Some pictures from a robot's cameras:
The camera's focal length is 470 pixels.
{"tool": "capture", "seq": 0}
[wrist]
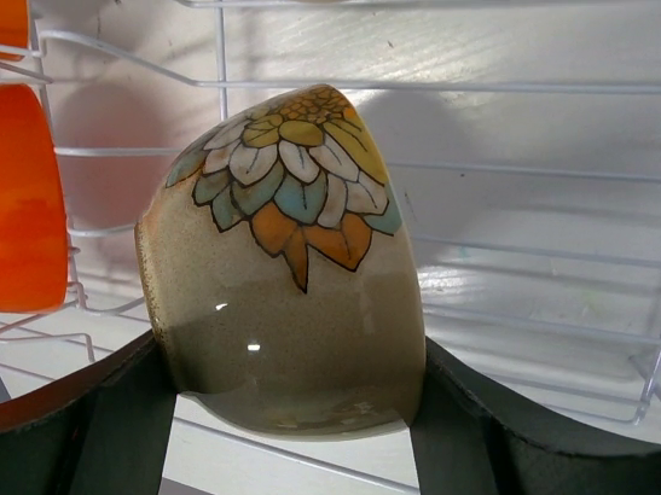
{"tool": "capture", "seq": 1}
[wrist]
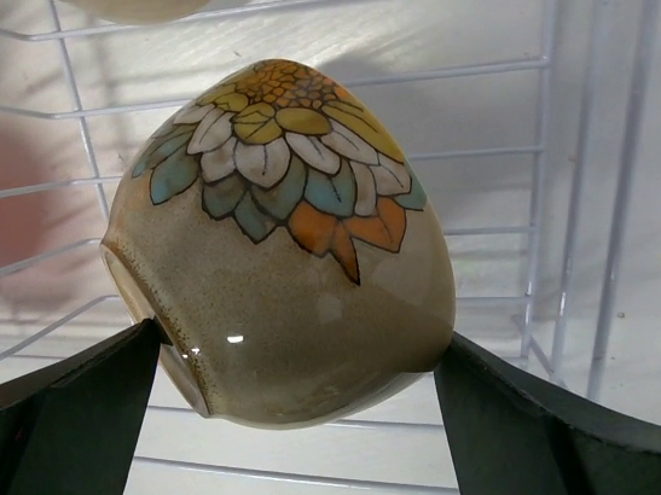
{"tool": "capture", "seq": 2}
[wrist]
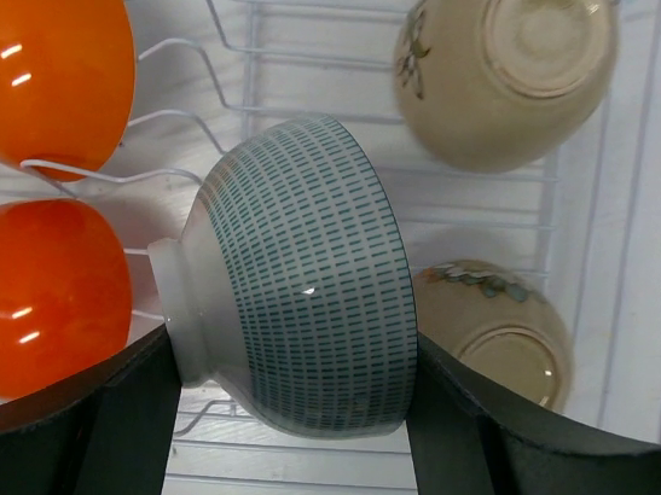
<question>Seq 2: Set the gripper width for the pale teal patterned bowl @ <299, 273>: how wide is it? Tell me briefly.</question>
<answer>The real width of the pale teal patterned bowl @ <299, 273> is roughly 6.5 centimetres.</answer>
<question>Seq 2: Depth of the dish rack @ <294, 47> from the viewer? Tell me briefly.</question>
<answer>Seen from the camera, the dish rack @ <294, 47> lies at a depth of 29.3 centimetres.</answer>
